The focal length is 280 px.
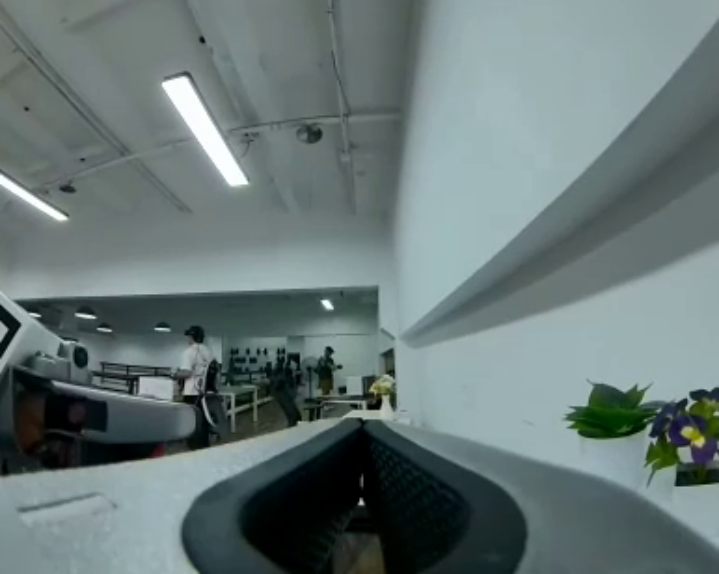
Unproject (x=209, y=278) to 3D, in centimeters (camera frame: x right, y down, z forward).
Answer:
(-193.7, -10.7, 342.2)

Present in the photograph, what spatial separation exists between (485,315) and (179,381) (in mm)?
3634

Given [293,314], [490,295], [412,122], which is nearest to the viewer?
[490,295]

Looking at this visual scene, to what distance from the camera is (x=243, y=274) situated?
11.175 feet

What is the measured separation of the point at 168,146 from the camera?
2221mm

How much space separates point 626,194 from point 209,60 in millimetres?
2360

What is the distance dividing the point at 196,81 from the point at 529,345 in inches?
101.28

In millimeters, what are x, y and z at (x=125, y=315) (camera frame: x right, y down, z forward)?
(-4413, 544, 4482)

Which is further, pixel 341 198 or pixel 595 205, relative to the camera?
pixel 341 198

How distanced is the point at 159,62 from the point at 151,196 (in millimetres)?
2235

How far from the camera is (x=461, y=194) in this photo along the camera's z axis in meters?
0.876

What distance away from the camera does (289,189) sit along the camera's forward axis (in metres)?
3.056

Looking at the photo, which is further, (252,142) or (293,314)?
(293,314)

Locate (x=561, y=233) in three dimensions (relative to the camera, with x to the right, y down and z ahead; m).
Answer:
(0.450, -0.119, 0.542)

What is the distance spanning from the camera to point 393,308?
3222mm

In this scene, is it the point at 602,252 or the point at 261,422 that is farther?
the point at 261,422

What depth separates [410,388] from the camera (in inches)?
113.37

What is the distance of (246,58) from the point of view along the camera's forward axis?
1.536m

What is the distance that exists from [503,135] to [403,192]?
1.626 metres

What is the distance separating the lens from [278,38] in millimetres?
1416

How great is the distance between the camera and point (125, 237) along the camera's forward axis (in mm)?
3589

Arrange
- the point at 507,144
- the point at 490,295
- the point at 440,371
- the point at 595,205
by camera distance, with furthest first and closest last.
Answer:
the point at 440,371 → the point at 490,295 → the point at 507,144 → the point at 595,205

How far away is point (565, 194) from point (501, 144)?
0.757 ft
